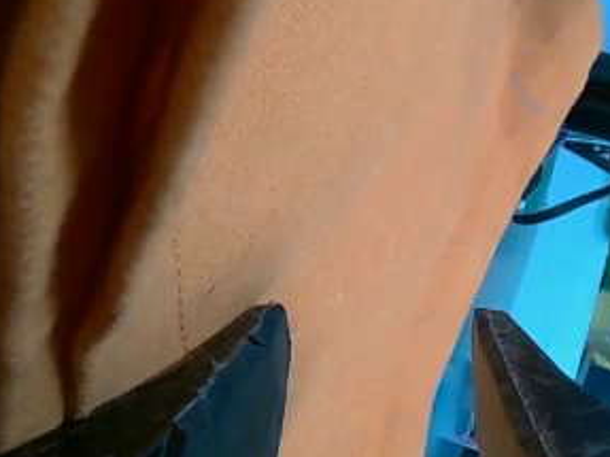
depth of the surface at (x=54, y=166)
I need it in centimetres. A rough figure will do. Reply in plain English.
Depth: 11 centimeters.
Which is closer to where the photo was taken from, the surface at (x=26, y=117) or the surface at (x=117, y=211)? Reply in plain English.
It's the surface at (x=26, y=117).
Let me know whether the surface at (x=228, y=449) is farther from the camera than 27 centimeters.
No.
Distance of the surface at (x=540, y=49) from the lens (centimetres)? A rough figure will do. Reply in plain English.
36 centimeters.
